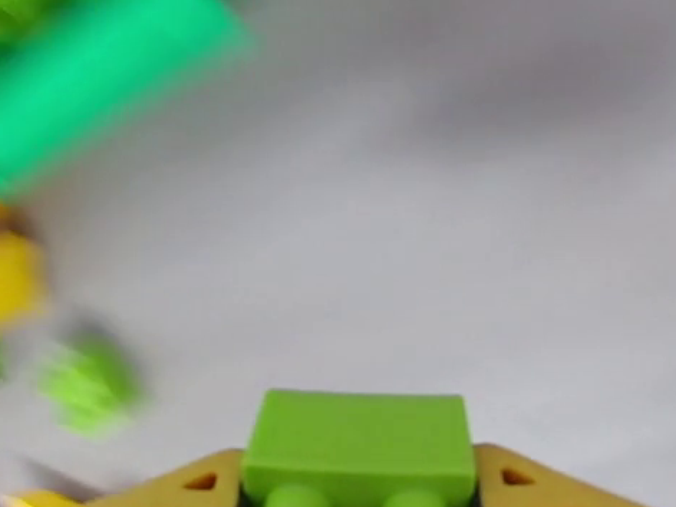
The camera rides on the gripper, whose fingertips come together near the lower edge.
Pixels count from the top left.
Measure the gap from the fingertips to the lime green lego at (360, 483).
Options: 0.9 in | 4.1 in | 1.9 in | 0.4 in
0.9 in
